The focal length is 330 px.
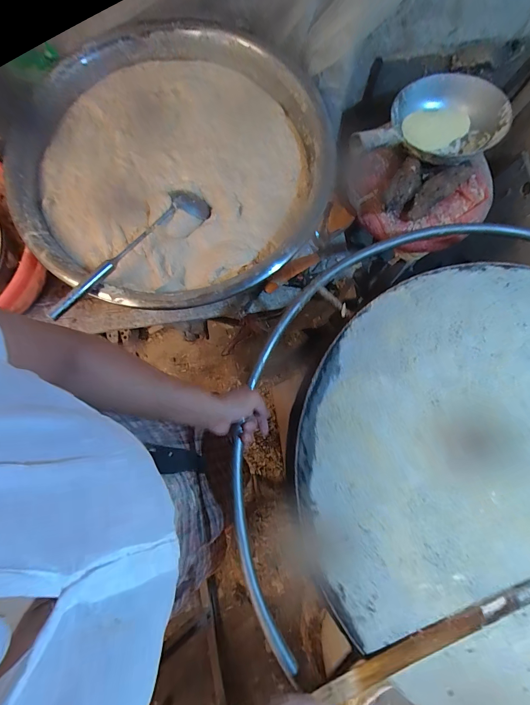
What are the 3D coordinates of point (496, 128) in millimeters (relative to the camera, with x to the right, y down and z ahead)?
(471, -458, 655)

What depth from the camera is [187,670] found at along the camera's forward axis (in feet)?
3.753

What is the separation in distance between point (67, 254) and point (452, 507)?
0.751m

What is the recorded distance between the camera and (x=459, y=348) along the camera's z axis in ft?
1.664

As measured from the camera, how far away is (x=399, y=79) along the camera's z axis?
2.556 feet

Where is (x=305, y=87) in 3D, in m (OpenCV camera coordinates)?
(0.084, -0.551, 0.665)

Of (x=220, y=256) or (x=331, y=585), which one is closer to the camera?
(x=331, y=585)

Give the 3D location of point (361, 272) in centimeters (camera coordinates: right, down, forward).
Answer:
(36.6, -30.4, 123.2)

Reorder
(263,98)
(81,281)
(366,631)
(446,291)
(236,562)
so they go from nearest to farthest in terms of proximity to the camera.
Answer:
(366,631) < (446,291) < (81,281) < (263,98) < (236,562)

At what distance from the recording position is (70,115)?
0.679 m

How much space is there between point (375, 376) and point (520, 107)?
3.067ft

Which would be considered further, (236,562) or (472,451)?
(236,562)

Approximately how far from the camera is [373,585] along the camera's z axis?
1.459ft

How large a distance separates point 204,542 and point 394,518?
0.300 m

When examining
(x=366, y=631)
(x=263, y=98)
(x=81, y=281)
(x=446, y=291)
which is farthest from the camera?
(x=263, y=98)

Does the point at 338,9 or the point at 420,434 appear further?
the point at 338,9

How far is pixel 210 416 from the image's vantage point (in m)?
0.456

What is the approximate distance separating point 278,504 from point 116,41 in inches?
48.02

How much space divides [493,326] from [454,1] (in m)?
0.699

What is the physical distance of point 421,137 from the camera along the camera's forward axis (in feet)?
2.440

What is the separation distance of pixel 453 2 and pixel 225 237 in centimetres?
68.4

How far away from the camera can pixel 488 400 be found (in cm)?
49.0

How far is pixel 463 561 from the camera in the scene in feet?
1.476
